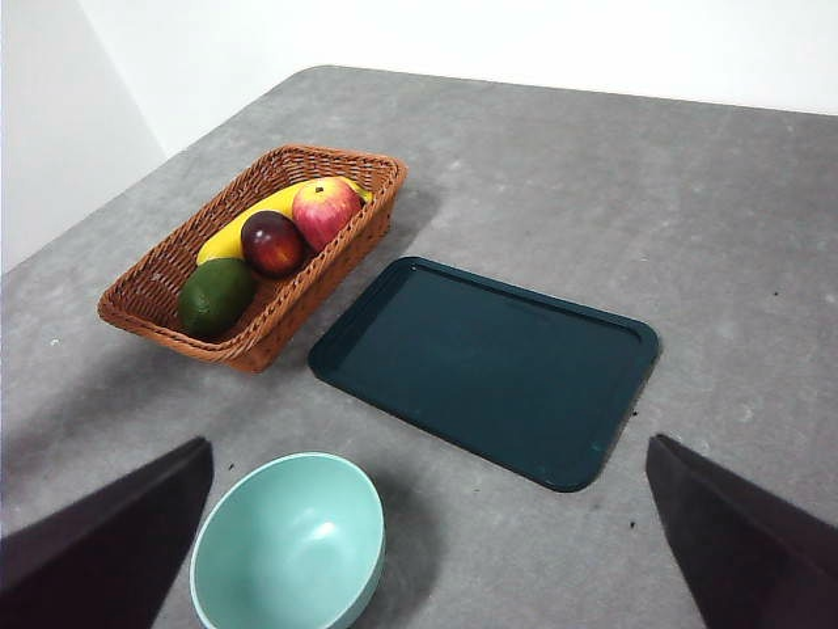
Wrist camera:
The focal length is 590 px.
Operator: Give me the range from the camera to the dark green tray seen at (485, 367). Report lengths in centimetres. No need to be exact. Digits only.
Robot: 49
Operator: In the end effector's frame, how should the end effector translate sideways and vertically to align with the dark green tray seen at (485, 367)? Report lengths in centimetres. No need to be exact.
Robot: right 5; down 15
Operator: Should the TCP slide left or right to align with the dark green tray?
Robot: right
